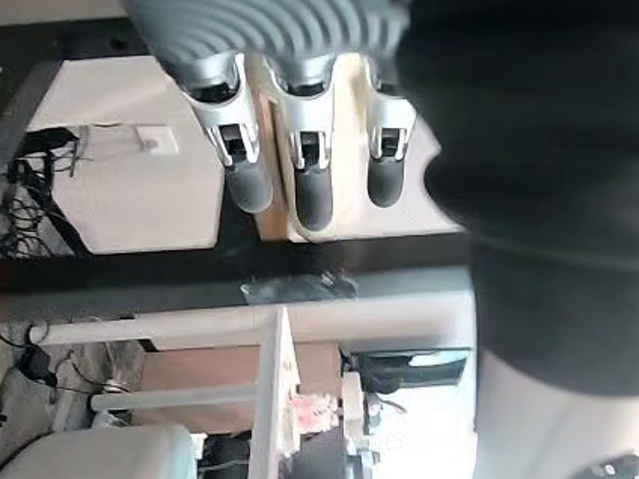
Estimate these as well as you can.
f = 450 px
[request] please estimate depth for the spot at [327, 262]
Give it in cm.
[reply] Roughly 20.0 centimeters from the viewpoint.
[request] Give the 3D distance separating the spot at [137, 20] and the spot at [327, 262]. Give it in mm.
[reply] Best guess: 138 millimeters.
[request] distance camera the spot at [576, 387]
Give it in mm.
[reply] Approximately 62 millimeters.
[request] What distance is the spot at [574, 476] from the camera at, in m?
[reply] Roughly 0.065 meters.
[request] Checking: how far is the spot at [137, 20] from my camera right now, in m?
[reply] That's 0.072 meters.
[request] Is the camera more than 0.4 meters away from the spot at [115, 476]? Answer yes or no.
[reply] yes
